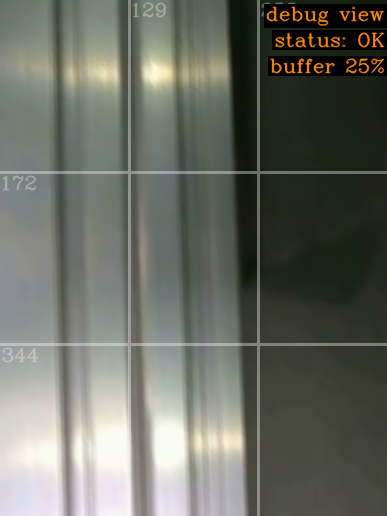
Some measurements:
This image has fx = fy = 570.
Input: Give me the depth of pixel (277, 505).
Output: Somewhere near 20 centimeters.
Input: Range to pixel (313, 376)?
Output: It's about 19 centimeters away.
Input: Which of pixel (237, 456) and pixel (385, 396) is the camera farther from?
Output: Pixel (237, 456) lies farther out.
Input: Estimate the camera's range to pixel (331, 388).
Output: Its depth is about 18 centimeters.
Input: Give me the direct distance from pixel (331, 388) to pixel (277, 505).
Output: It comes to 5 centimeters.
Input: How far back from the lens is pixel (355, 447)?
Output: Pixel (355, 447) sits about 17 centimeters away.
